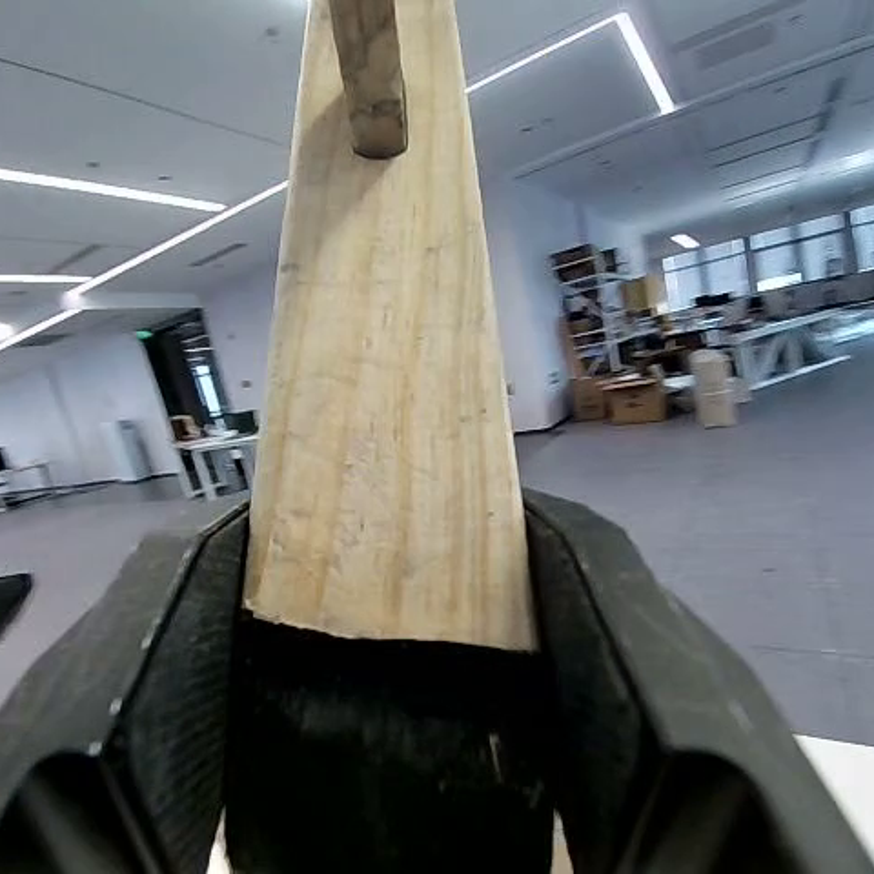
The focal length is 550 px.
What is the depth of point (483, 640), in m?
0.073
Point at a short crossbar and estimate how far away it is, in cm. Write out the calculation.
Position in the image: (368, 75)
Endpoints: (343, 81), (403, 74)
Size in pixels = sqrt((403 - 343)^2 + (81 - 74)^2) = 60 px
Actual size ≈ 1.1 cm
Depth = focal length * actual size / size in pixels = 550 * 1.1 / 60 = 10.1 cm
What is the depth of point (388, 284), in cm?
9.8
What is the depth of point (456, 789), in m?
0.069
